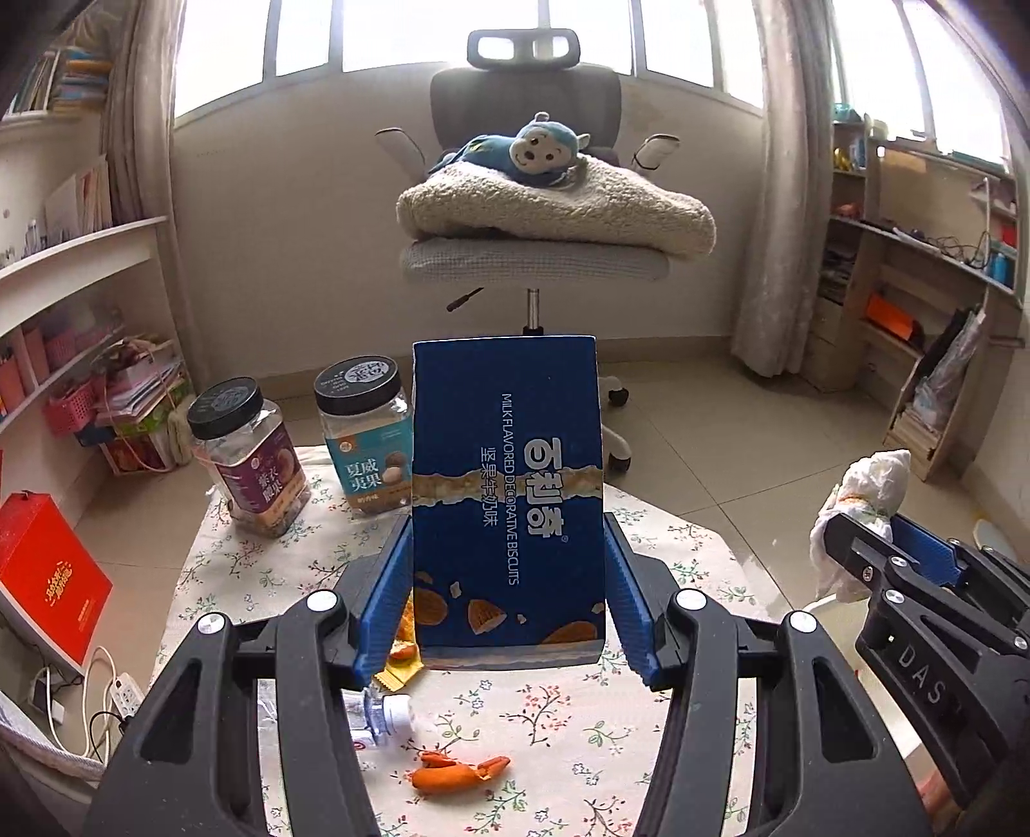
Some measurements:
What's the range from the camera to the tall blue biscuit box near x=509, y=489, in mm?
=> 107 mm
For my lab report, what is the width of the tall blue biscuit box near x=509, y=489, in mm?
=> 52 mm
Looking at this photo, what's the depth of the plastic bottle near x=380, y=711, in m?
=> 0.216 m
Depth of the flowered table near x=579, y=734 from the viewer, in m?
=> 0.229 m
